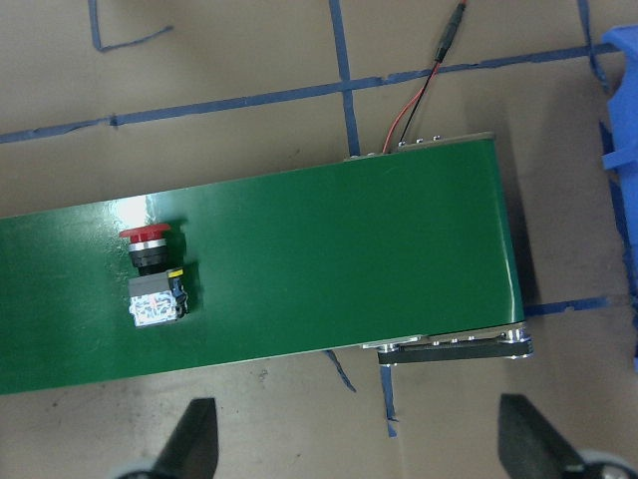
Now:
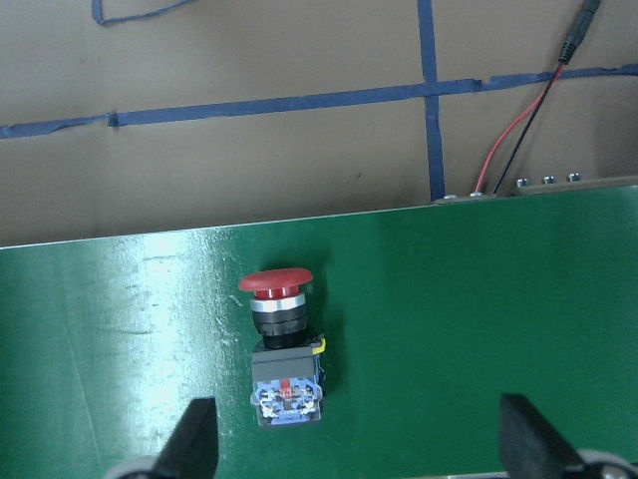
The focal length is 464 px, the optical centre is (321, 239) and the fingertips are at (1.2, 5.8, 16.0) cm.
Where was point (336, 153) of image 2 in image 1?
[280, 136]
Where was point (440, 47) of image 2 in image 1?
[351, 55]
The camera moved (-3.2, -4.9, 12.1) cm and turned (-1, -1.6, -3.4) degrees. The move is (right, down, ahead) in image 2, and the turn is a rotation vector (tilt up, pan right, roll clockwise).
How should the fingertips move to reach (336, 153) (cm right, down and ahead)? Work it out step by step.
Match in image 1: (280, 136)
Lens distortion: small
Without the rotation = (280, 136) rotated by (1, 1.6, 3.4) degrees = (299, 126)
Disparity in x = 299 − 336 = -37 px
Pixels from centre = 299 − 321 = -22 px
Depth = (focal length × move right − pixels from centre × move ahead) / disparity = (464 × (-3.2) − (-22) × 12.1) / (-37) = (-1484.8 − (-266.2)) / (-37) = -1218.6 / (-37) = 32.9 cm
Right of the camera = (x − centre x) × depth / focal length = (336 − 321) × 32.9 / 464 = 1.1 cm
Down from the camera = (y − centre y) × depth / focal length = (153 − 239) × 32.9 / 464 = -6.1 cm
From the fingertips = (right, down, depth) − fingertips = (1.1, -6.1, 32.9) − (1.2, 5.8, 16.0) = (-0.1, -11.9, 16.9) cm
If I closed now, would that point be between the fingertips? no
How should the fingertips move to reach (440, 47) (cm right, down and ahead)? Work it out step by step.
Match in image 1: (351, 55)
Lens distortion: small
Without the rotation = (351, 55) rotated by (1, 1.6, 3.4) degrees = (376, 48)
Disparity in x = 376 − 440 = -64 px
Pixels from centre = 376 − 321 = 55 px
Depth = (focal length × move right − pixels from centre × move ahead) / disparity = (464 × (-3.2) − 55 × 12.1) / (-64) = (-1484.8 − 665.5) / (-64) = -2150.3 / (-64) = 33.6 cm
Right of the camera = (x − centre x) × depth / focal length = (440 − 321) × 33.6 / 464 = 8.6 cm
Down from the camera = (y − centre y) × depth / focal length = (47 − 239) × 33.6 / 464 = -13.9 cm
From the fingertips = (right, down, depth) − fingertips = (8.6, -13.9, 33.6) − (1.2, 5.8, 16.0) = (7.4, -19.7, 17.6) cm
If I closed now, would that point be between the fingertips? no
